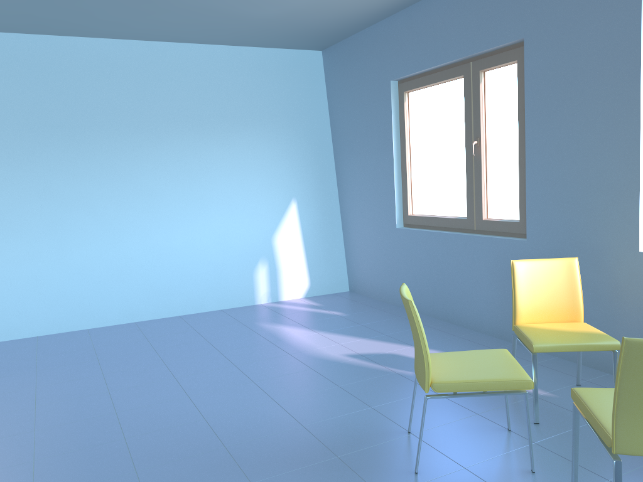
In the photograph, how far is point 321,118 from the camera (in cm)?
576

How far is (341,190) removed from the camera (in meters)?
5.72

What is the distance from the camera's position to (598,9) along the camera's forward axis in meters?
2.98

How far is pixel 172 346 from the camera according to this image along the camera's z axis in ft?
13.6

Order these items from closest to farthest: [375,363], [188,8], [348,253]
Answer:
[375,363] → [188,8] → [348,253]

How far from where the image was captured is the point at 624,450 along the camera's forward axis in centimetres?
163

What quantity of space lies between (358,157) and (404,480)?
3637 mm

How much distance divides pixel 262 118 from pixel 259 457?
12.3 ft

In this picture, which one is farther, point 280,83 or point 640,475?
point 280,83

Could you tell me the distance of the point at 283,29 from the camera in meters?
4.89

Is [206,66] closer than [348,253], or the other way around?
[206,66]

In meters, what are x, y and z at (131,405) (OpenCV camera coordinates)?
(-1.04, 0.91, 3.06)

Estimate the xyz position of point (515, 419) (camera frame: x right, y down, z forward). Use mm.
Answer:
(917, 846, 2636)

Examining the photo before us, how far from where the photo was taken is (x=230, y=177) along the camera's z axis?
17.4 feet

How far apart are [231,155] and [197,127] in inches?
15.9

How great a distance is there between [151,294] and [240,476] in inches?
119

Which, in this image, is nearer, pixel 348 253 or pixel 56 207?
pixel 56 207

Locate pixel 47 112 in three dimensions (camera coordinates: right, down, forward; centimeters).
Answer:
(-228, -107, 464)

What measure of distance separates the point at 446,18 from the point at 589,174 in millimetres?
1662

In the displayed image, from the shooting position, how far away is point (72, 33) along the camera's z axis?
15.3 ft

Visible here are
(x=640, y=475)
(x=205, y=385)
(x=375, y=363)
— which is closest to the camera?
(x=640, y=475)

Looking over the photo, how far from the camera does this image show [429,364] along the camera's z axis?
2166mm

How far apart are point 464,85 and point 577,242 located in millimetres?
1451
